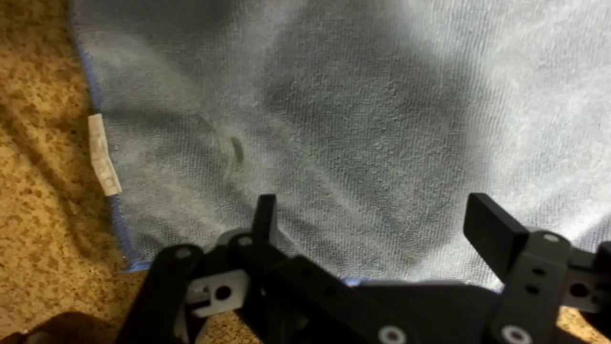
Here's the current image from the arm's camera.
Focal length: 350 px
Is the spot at pixel (294,265) less than 20 centimetres away from where the picture was taken? (yes/no)
=> yes
Find a small white tag and give the pixel.
=> (104,155)
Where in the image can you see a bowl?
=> not found
